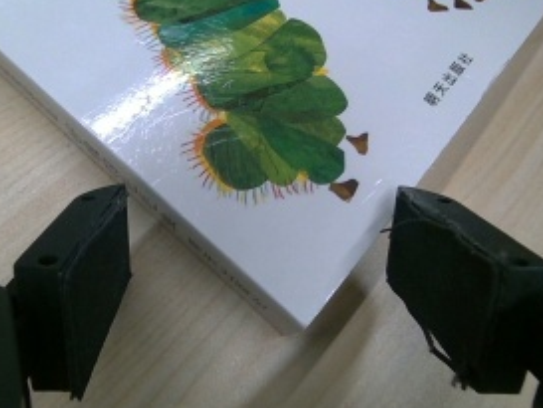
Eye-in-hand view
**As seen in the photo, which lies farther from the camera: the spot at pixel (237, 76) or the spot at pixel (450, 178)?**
The spot at pixel (450, 178).

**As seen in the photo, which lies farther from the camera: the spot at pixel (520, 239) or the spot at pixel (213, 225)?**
The spot at pixel (520, 239).

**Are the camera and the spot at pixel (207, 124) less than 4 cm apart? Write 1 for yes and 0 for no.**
0

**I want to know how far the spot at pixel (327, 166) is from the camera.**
9.9 cm.

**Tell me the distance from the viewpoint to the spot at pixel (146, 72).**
9.7 cm.

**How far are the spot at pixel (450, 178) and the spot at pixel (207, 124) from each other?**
7.9 cm.

